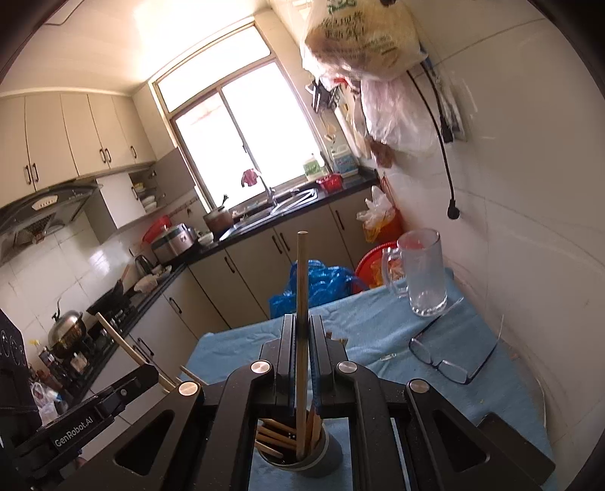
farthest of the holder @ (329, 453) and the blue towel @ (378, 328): The blue towel
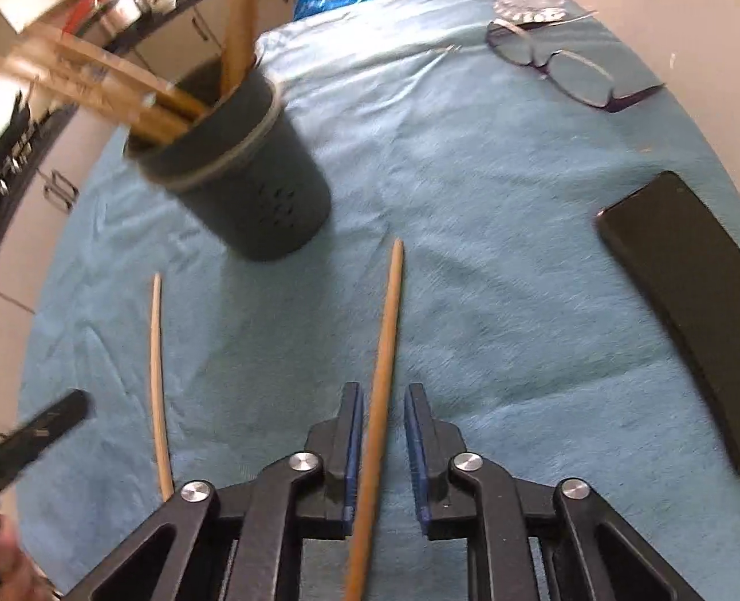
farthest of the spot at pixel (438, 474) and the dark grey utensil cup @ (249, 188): The dark grey utensil cup @ (249, 188)
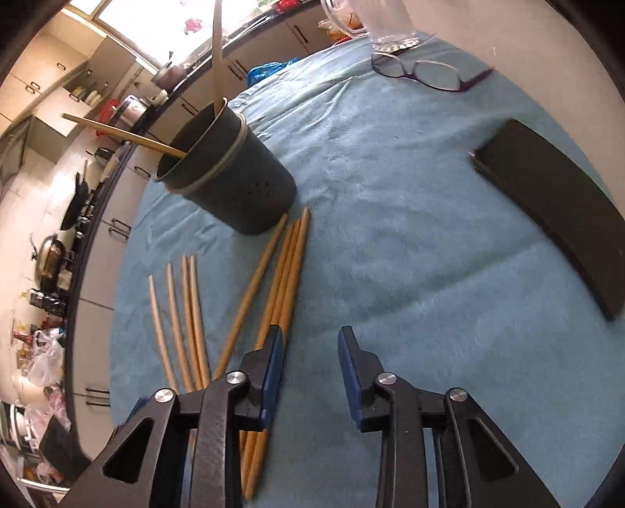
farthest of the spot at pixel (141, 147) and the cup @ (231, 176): The spot at pixel (141, 147)
